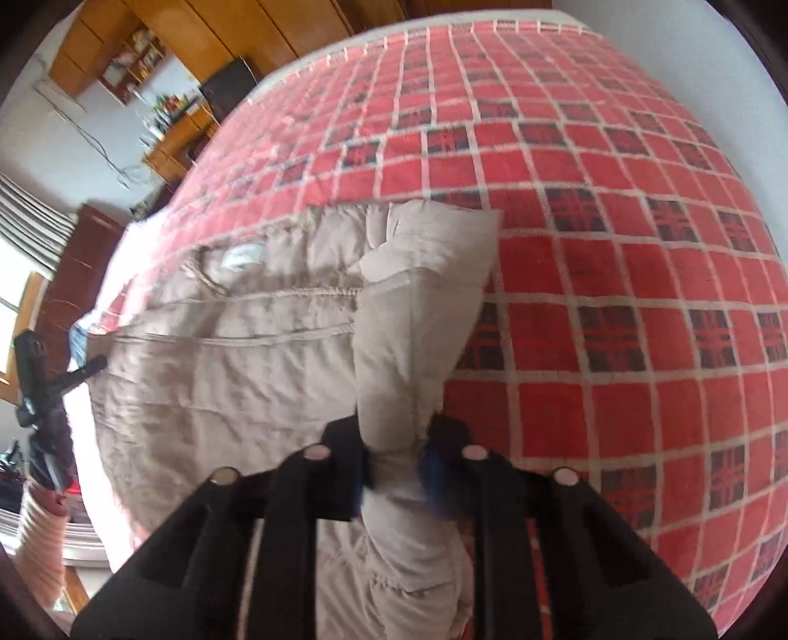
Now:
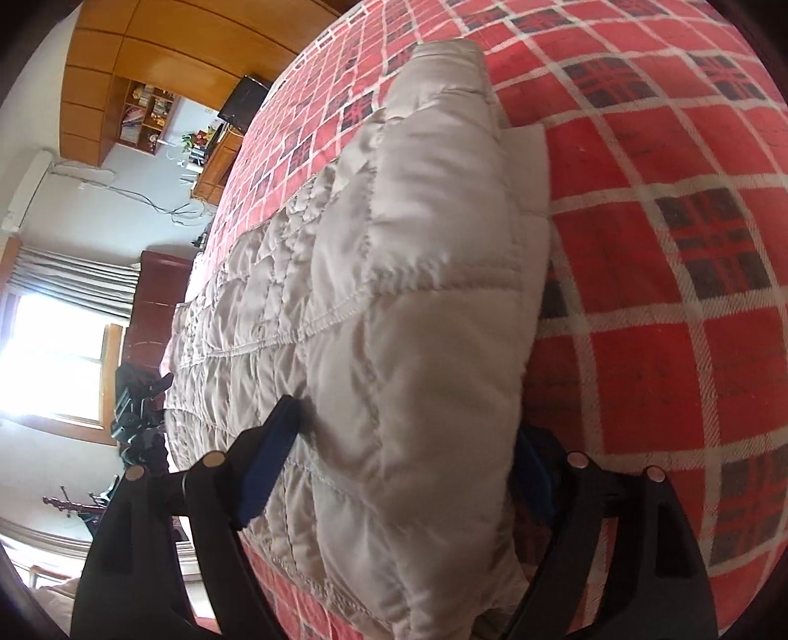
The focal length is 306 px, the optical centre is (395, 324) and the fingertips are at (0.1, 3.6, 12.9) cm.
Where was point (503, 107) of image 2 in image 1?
[492, 207]
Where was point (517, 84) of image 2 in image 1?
[506, 190]
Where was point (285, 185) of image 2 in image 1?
[271, 198]
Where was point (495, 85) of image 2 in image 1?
[490, 184]
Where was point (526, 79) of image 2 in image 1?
[514, 188]
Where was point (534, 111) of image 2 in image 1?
[513, 219]
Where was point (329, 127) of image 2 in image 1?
[328, 158]
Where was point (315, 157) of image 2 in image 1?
[310, 184]
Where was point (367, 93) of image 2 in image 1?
[373, 141]
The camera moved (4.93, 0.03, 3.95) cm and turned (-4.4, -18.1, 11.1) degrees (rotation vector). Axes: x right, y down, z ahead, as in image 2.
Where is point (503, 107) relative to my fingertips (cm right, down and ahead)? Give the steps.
In image 1: (492, 207)
Lens distortion: too large to triangulate
Depth ≈ 12.4 cm
Right of the camera ≈ 5.7 cm
Down from the camera ≈ -11.5 cm
From the fingertips = (right, down, depth) − fingertips = (5.7, -11.5, 12.4) − (0.1, 3.6, 12.9) = (5.6, -15.1, -0.5) cm
Between the fingers? no
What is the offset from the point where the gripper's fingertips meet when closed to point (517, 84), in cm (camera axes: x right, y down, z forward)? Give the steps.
In image 1: (506, 190)
Lens distortion: too large to triangulate
Depth ≈ 11.9 cm
Right of the camera ≈ 6.7 cm
Down from the camera ≈ -13.3 cm
From the fingertips = (right, down, depth) − fingertips = (6.7, -13.3, 11.9) − (0.1, 3.6, 12.9) = (6.6, -16.9, -1.0) cm
Between the fingers? no
